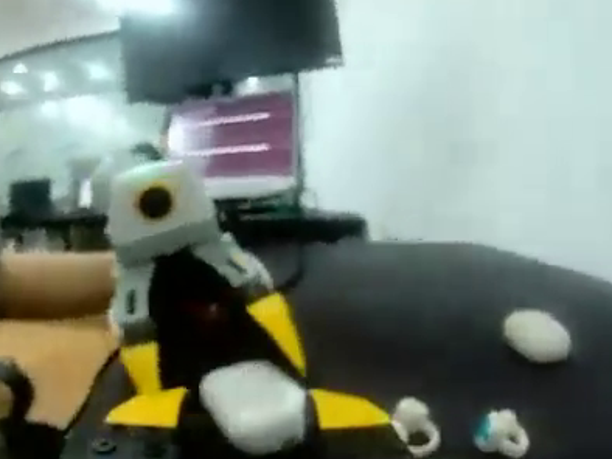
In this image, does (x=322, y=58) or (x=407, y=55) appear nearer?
(x=322, y=58)

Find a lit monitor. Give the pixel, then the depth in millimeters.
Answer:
(236, 141), 742 millimeters

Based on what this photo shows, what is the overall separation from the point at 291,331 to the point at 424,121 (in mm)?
936

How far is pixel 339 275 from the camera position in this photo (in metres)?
0.424

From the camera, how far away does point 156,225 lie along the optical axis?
0.652ft

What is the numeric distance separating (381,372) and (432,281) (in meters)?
0.245

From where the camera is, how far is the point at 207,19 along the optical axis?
66.7 centimetres

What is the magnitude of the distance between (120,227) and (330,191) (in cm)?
154.8

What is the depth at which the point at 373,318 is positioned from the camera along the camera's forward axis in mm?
276

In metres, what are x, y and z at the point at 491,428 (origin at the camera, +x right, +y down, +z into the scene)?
(0.086, 0.083, 0.107)

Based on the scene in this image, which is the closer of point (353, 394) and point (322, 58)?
point (353, 394)

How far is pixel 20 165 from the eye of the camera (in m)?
1.954

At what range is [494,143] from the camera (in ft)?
2.202

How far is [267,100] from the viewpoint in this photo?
0.721 meters

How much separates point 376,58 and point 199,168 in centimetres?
82.5

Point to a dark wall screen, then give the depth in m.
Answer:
(233,16), 0.645 m

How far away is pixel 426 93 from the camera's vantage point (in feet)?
2.947

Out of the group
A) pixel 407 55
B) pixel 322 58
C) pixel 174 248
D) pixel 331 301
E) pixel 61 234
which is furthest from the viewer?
pixel 61 234

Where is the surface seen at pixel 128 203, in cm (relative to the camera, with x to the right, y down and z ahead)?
(-11.2, -1.7, 18.8)
